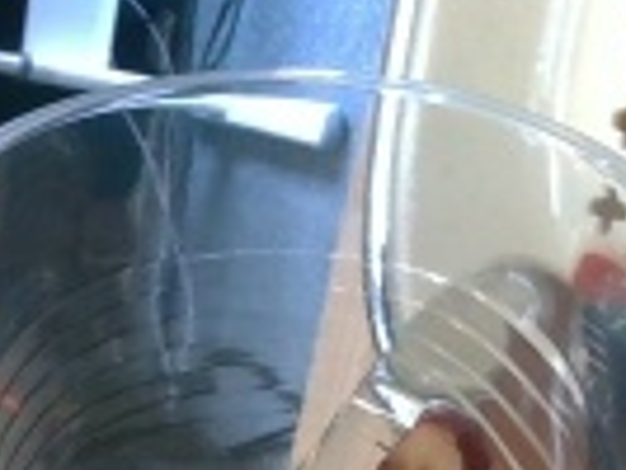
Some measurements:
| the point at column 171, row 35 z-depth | 2.06m |
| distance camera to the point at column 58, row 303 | 0.11m |
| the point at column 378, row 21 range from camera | 1.52m |
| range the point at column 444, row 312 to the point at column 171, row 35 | 2.00m |
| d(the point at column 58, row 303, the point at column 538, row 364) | 0.05m |
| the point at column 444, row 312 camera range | 0.12m |
